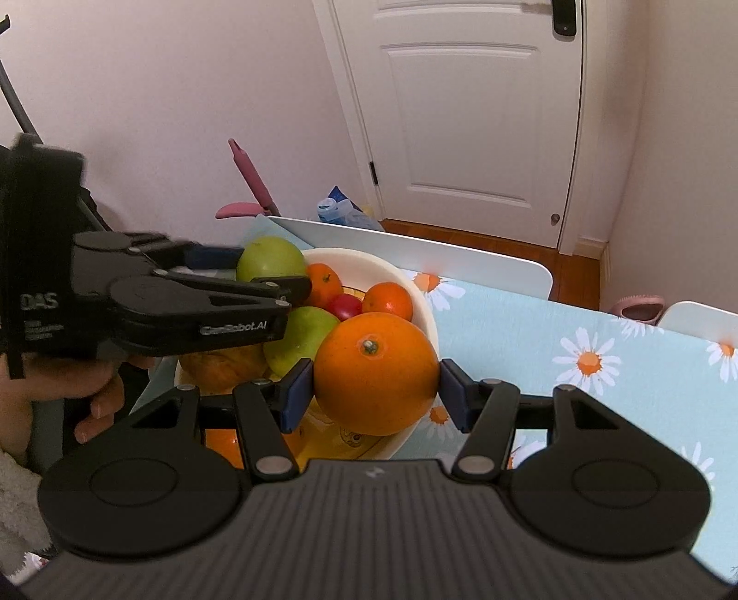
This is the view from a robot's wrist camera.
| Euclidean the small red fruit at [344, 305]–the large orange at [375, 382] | 138 millimetres |
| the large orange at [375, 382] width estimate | 48 millimetres |
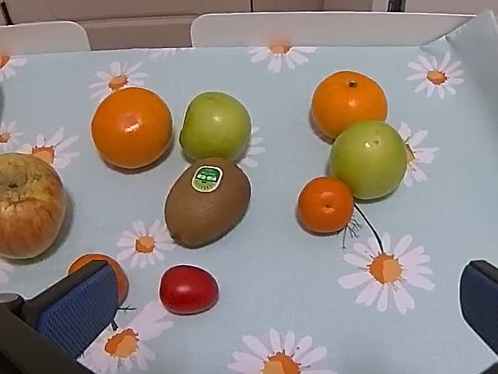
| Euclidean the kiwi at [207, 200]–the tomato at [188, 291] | 62 millimetres |
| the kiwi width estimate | 62 millimetres |
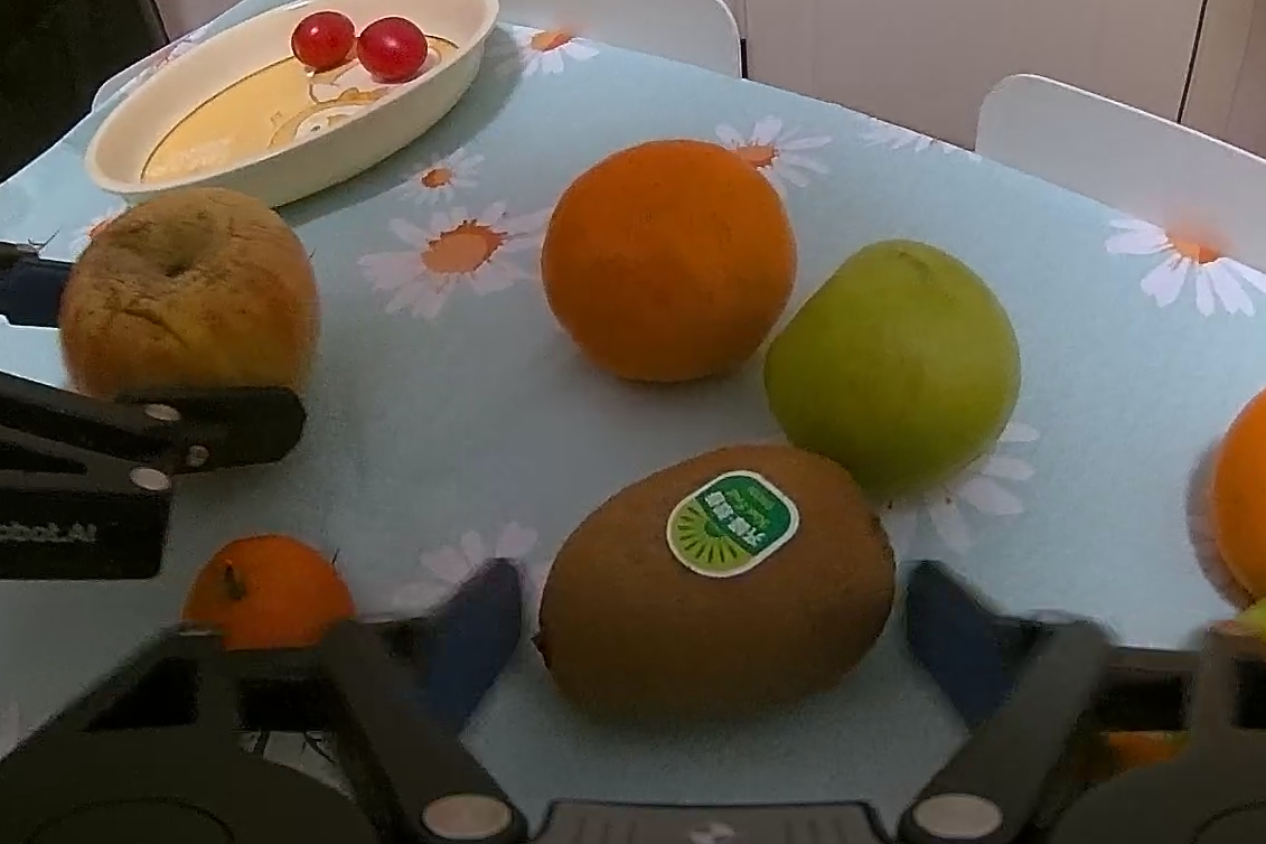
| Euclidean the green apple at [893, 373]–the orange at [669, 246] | 59 millimetres |
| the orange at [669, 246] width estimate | 60 millimetres |
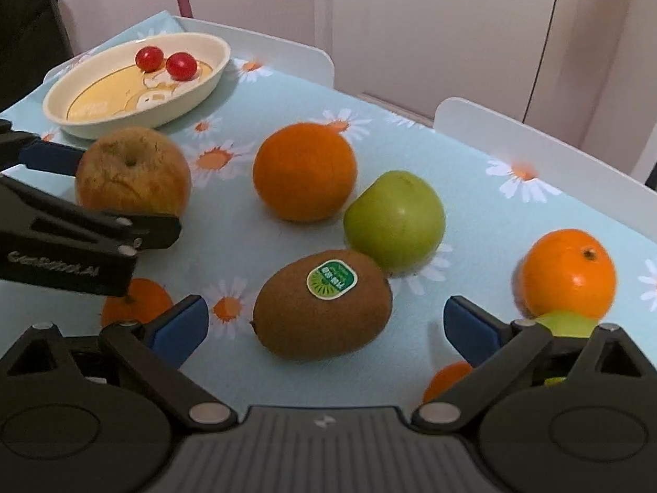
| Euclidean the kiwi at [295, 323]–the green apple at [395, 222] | 68 millimetres |
